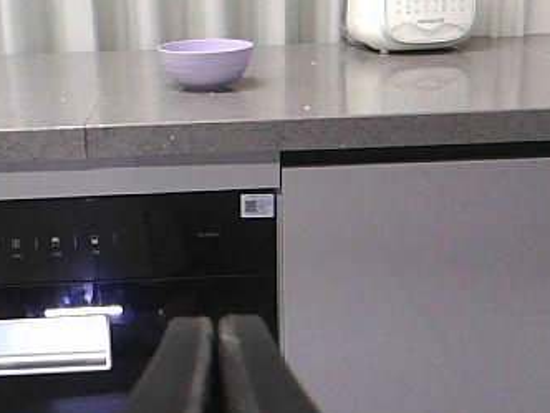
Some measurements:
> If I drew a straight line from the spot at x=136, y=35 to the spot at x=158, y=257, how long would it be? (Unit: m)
roughly 0.676 meters
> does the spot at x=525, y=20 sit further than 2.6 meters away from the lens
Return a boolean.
false
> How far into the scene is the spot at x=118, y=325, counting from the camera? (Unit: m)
roughly 1.032 meters
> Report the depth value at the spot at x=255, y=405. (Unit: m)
roughly 0.092 meters
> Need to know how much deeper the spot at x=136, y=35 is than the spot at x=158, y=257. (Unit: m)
roughly 0.540 meters
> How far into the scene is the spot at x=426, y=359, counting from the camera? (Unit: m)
roughly 1.084 meters
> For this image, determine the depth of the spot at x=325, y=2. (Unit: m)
roughly 1.567 meters
